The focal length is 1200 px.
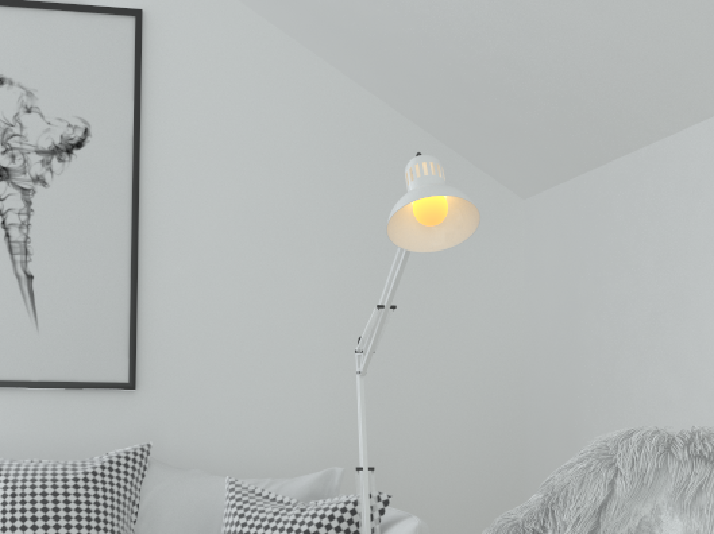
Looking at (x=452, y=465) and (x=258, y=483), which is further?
(x=452, y=465)

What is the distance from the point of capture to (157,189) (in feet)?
11.1

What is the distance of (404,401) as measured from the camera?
3.48 meters

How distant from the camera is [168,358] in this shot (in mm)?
3321

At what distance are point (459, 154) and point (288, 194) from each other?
536 millimetres

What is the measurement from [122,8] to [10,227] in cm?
69

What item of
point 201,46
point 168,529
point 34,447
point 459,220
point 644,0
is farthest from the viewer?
point 201,46

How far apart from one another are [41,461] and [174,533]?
40cm

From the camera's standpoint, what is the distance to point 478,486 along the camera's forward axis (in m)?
3.51

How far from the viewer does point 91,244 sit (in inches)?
130

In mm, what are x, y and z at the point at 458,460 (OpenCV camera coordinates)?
(297, 569, 3499)

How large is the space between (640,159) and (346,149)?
93cm

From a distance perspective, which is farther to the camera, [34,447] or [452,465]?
[452,465]

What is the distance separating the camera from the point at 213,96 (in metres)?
3.44

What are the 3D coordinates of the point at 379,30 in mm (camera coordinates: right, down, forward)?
(57, -610, 3154)

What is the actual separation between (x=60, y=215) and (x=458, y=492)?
4.56 ft

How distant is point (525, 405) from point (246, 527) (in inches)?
48.9

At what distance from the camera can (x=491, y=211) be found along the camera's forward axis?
11.9ft

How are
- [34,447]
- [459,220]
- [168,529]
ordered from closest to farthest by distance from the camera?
[459,220]
[168,529]
[34,447]

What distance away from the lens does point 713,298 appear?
2.59 metres

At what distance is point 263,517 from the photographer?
2.57 m

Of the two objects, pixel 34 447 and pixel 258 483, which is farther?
pixel 34 447

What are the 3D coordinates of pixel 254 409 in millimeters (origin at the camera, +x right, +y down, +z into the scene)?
(-291, 404, 3365)
